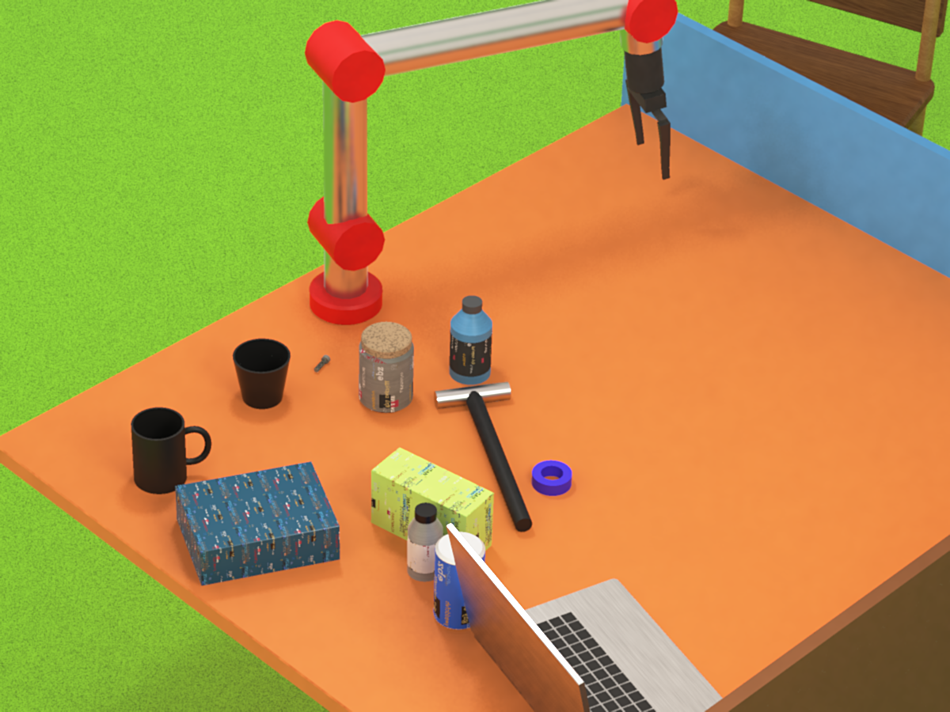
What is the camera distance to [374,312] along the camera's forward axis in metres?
4.438

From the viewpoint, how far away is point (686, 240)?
15.208 feet

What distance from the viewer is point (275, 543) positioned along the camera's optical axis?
3.945 meters

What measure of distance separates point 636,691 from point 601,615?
151 millimetres

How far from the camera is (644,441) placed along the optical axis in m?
4.225

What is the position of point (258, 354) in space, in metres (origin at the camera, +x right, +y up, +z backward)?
(-0.317, 0.002, -4.280)

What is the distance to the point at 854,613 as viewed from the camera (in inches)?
145.36

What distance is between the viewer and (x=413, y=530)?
12.889 ft

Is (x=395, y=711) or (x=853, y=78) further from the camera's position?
(x=853, y=78)

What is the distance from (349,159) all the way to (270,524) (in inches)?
24.06

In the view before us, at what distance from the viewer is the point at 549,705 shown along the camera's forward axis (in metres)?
3.690

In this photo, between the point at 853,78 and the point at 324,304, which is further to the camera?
the point at 853,78

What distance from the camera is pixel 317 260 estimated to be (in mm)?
5657

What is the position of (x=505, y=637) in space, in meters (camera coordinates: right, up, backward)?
(0.039, -0.360, -3.732)

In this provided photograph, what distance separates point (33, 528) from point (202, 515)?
3.614 feet

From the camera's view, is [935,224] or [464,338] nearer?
[464,338]

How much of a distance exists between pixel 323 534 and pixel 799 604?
65.2 cm
